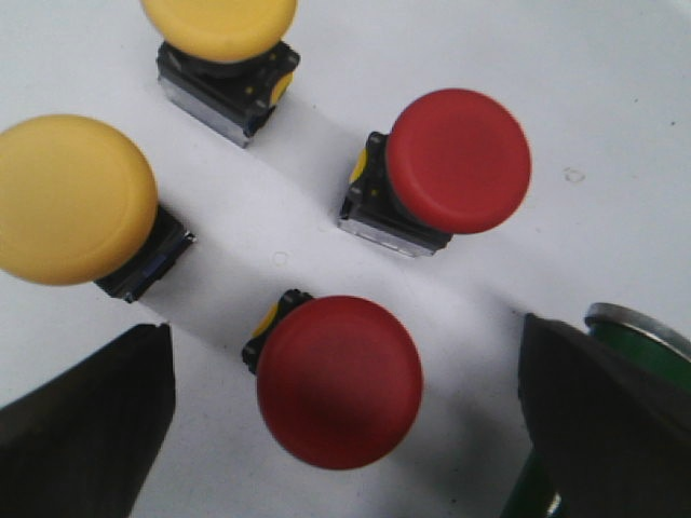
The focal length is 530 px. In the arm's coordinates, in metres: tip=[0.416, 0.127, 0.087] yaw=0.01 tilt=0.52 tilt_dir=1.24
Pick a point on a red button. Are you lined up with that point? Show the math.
Red button: pixel (339, 372)
Going straight down, the gripper lands at: (340, 385)
Error right in the image ≈ -0.001 m
Error up in the image ≈ 0.003 m
Image right, in the arm's axes = (cos(yaw), sin(yaw)) = (cos(0.01), sin(0.01)) = (1.000, 0.010)
Image up, in the arm's axes = (-sin(yaw), cos(yaw)) = (-0.010, 1.000)
Move = error right × image right + error up × image up = -0.001 × (1.000, 0.010) + 0.003 × (-0.010, 1.000) = (-0.001, 0.003) m
Goal = tip + move = (0.416, 0.127) + (-0.001, 0.003) = (0.415, 0.130) m
Length of the move = √((-0.001)² + 0.003²) = 0.003 m
Lined up (within 0.02 m)? 0.003 < 0.02, so yes
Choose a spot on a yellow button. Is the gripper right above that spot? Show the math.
Yellow button: pixel (78, 186)
Going straight down, the gripper lands at: (340, 385)
Error right in the image ≈ -0.059 m
Error up in the image ≈ 0.042 m
Image right, in the arm's axes = (cos(yaw), sin(yaw)) = (cos(0.01), sin(0.01)) = (1.000, 0.010)
Image up, in the arm's axes = (-sin(yaw), cos(yaw)) = (-0.010, 1.000)
Move = error right × image right + error up × image up = -0.059 × (1.000, 0.010) + 0.042 × (-0.010, 1.000) = (-0.059, 0.041) m
Goal = tip + move = (0.416, 0.127) + (-0.059, 0.041) = (0.357, 0.168) m
Length of the move = √((-0.059)² + 0.041²) = 0.072 m
Lined up (within 0.02 m)? 0.072 ≥ 0.02, so no
